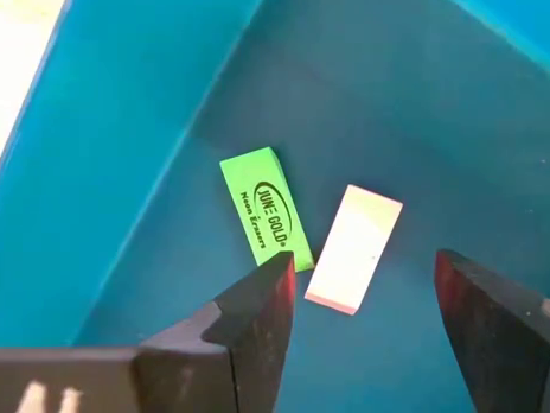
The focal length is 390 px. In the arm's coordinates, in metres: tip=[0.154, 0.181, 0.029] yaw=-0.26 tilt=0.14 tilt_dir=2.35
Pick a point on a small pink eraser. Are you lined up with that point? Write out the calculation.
Small pink eraser: pixel (369, 211)
Going straight down, the gripper lands at: (373, 225)
Error right in the image ≈ -0.001 m
Error up in the image ≈ 0.005 m
Image right, in the arm's axes = (cos(yaw), sin(yaw)) = (cos(-0.26), sin(-0.26)) = (0.966, -0.257)
Image up, in the arm's axes = (-sin(yaw), cos(yaw)) = (0.257, 0.966)
Move = error right × image right + error up × image up = -0.001 × (0.966, -0.257) + 0.005 × (0.257, 0.966) = (0.000, 0.005) m
Goal = tip + move = (0.154, 0.181) + (0.000, 0.005) = (0.154, 0.186) m
Length of the move = √(0.000² + 0.005²) = 0.005 m
Lined up (within 0.02 m)? 0.005 < 0.02, so yes
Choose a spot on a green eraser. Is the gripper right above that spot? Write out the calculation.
Green eraser: pixel (253, 175)
Going straight down, the gripper lands at: (373, 225)
Error right in the image ≈ -0.043 m
Error up in the image ≈ 0.019 m
Image right, in the arm's axes = (cos(yaw), sin(yaw)) = (cos(-0.26), sin(-0.26)) = (0.966, -0.257)
Image up, in the arm's axes = (-sin(yaw), cos(yaw)) = (0.257, 0.966)
Move = error right × image right + error up × image up = -0.043 × (0.966, -0.257) + 0.019 × (0.257, 0.966) = (-0.037, 0.029) m
Goal = tip + move = (0.154, 0.181) + (-0.037, 0.029) = (0.117, 0.210) m
Length of the move = √((-0.037)² + 0.029²) = 0.047 m
Lined up (within 0.02 m)? 0.047 ≥ 0.02, so no
